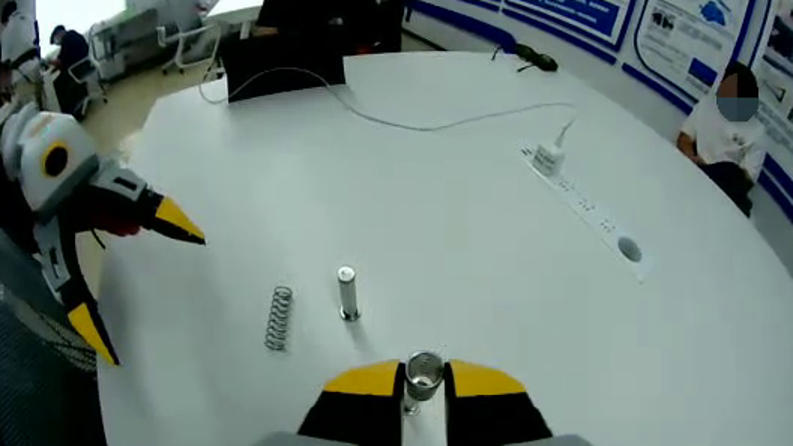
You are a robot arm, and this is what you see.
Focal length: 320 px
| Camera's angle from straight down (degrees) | 43 deg |
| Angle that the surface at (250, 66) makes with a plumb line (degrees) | 11 deg |
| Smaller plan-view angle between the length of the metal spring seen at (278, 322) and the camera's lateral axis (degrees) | 89 deg |
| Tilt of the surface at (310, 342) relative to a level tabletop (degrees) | 0 deg |
